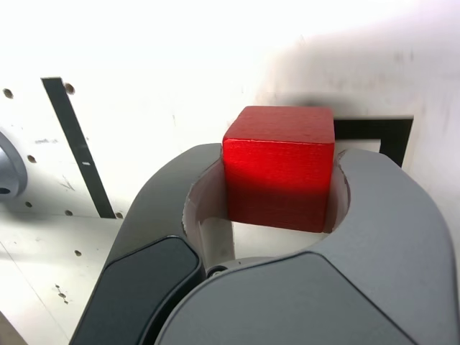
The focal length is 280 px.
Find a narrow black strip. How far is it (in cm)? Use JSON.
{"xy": [53, 85], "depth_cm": 23.4}
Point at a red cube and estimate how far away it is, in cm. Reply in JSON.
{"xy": [278, 147], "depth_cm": 10.0}
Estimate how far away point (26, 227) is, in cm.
34.4
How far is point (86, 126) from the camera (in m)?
0.249
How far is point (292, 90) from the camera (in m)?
0.199
